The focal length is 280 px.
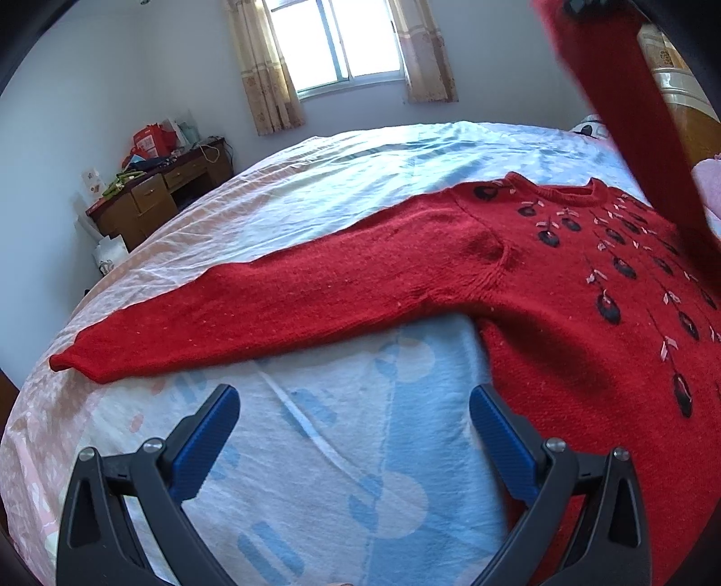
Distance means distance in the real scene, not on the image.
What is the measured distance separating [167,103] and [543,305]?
2978mm

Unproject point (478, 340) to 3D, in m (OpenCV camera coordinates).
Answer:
(0.063, 0.016, 0.128)

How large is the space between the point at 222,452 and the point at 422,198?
0.277m

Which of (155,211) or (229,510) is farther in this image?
(155,211)

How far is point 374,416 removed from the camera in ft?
0.374

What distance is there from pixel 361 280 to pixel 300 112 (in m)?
2.060

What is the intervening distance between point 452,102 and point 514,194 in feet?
5.891

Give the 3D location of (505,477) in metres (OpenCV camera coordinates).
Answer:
(0.050, 0.055, 0.067)

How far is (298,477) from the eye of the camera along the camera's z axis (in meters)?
0.098

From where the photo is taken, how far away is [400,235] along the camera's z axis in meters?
0.220

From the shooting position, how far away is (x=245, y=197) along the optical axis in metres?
0.441

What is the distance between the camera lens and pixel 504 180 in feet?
0.853

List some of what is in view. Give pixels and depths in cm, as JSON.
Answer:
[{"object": "bed", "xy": [315, 450], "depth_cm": 10.7}]

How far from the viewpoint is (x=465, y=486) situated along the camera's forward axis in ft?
0.267

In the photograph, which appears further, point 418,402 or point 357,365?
point 357,365

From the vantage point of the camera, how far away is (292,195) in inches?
15.56

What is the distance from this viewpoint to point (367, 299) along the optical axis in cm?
16.7

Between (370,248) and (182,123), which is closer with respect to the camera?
(370,248)
